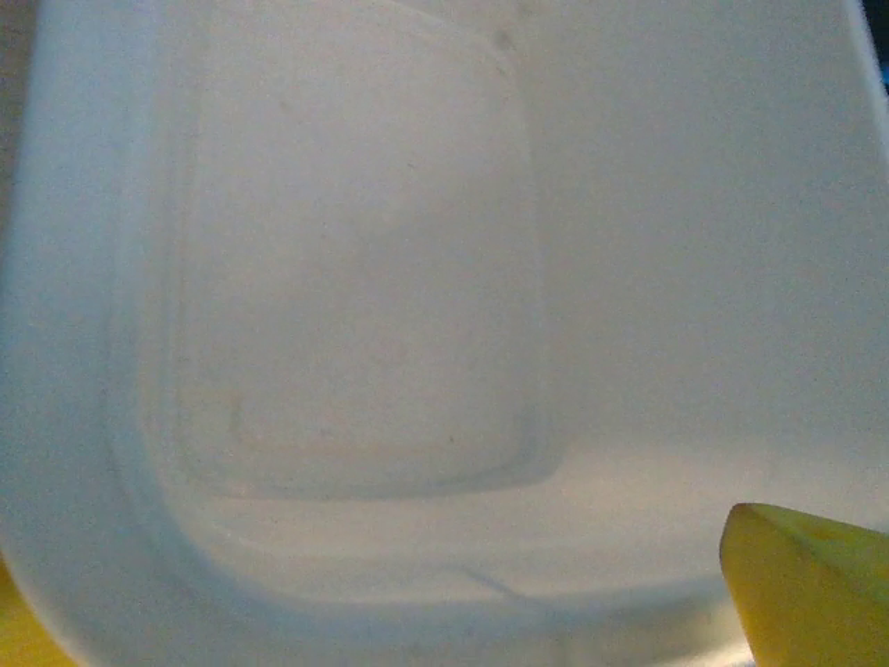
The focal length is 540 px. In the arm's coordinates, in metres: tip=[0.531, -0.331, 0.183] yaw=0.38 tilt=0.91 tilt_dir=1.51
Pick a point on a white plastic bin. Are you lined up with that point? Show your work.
White plastic bin: pixel (421, 313)
Spot straight below the gripper: (273, 518)
Offset right in the image ≈ 0.065 m
Offset up in the image ≈ 0.102 m
Image right, in the arm's axes = (cos(yaw), sin(yaw)) = (cos(0.38), sin(0.38)) = (0.929, 0.371)
Image up, in the arm's axes = (-sin(yaw), cos(yaw)) = (-0.371, 0.929)
Move = offset right · image right + offset up · image up = 0.065 · (0.929, 0.371) + 0.102 · (-0.371, 0.929) = (0.023, 0.119) m
Target = tip + move = (0.531, -0.331) + (0.023, 0.119) = (0.554, -0.212) m
Length of the move = √(0.023² + 0.119²) = 0.121 m
Lined up (within 0.02 m)? 0.121 ≥ 0.02, so no
